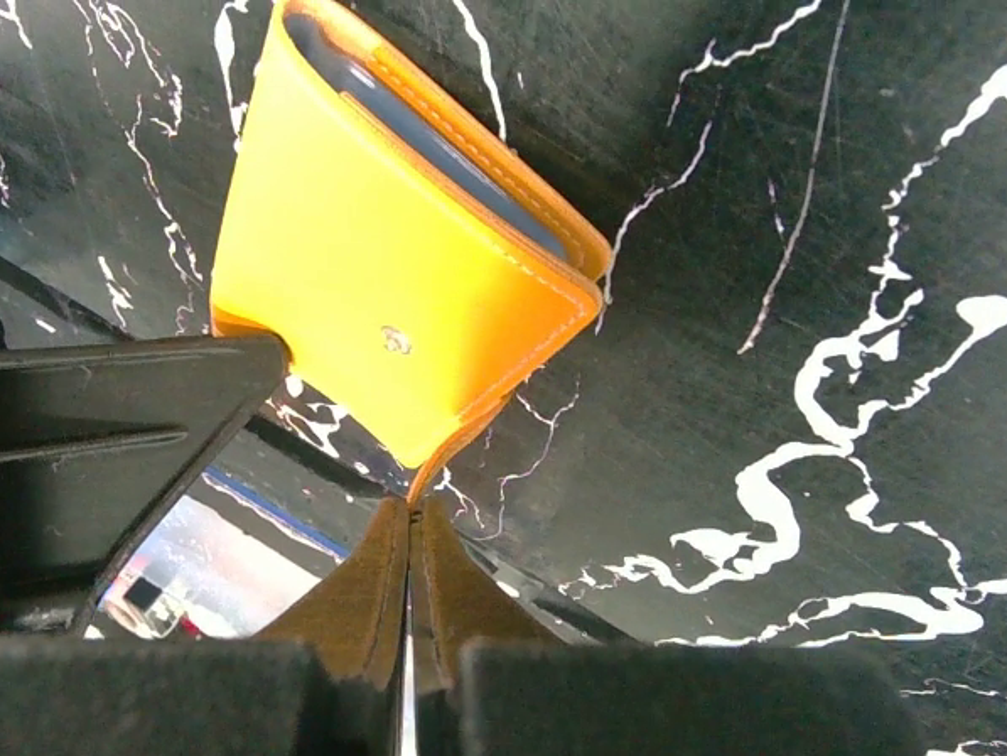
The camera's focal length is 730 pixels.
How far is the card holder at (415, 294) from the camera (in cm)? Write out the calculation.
Real size ≈ 7.1 cm
Edge pixels: (243, 139), (527, 376)
Size in pixels = √((527 - 243)² + (376 - 139)²) = 370 px
Distance from the camera = focal length · real size / size in pixels = 730 · 7.1 / 370 = 14.0 cm
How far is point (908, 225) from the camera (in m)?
0.11
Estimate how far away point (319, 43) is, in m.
0.13
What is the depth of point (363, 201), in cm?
13.4
